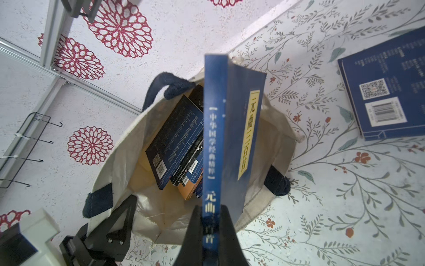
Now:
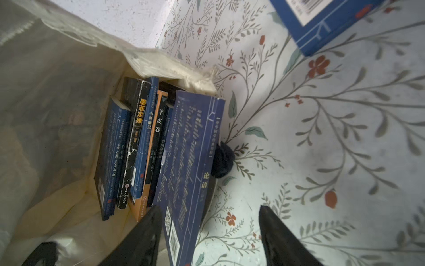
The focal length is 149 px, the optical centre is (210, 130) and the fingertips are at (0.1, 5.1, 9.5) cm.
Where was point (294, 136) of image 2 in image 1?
[335, 189]
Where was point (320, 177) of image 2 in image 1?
[346, 218]
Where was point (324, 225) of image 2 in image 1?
[341, 245]
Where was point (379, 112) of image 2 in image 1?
[390, 198]
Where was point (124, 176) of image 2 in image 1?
[187, 163]
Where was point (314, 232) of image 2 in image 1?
[334, 247]
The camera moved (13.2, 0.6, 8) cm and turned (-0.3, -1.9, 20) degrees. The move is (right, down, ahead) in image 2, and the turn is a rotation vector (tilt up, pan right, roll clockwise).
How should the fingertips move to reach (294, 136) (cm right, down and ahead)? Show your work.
In image 1: (335, 189)
Lens distortion: small
Corrected for the turn = (335, 189) rotated by (0.3, 1.9, -20) degrees = (357, 141)
Parallax in x = 357 - 294 = 63 px
Pixels from centre = 357 - 210 = 147 px
Depth = (focal length * move right - pixels from centre * move ahead) / parallax = (149 * 13.2 - 147 * 8) / 63 = (1966.8 - 1176) / 63 = 790.8 / 63 = 12.6 cm
Right of the camera = (x - centre x) * depth / focal length = (294 - 210) * 12.6 / 149 = 7.1 cm
Down from the camera = (y - centre y) * depth / focal length = (136 - 130) * 12.6 / 149 = 0.5 cm
From the fingertips = (right, down, depth) - fingertips = (7.1, 0.5, 12.6) - (0.1, 5.1, 9.5) = (7.0, -4.6, 3.1) cm
Between the fingers? no
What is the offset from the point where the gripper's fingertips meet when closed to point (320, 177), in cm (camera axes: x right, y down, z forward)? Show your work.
In image 1: (346, 218)
Lens distortion: small
Corrected for the turn = (346, 218) rotated by (0.3, 1.9, -20) degrees = (378, 166)
Parallax in x = 378 - 320 = 58 px
Pixels from centre = 378 - 210 = 168 px
Depth = (focal length * move right - pixels from centre * move ahead) / parallax = (149 * 13.2 - 168 * 8) / 58 = (1966.8 - 1344) / 58 = 622.8 / 58 = 10.7 cm
Right of the camera ~ 8.0 cm
Down from the camera ~ 3.1 cm
From the fingertips = (right, down, depth) - fingertips = (8.0, 3.1, 10.7) - (0.1, 5.1, 9.5) = (7.9, -2.0, 1.2) cm
Between the fingers? no
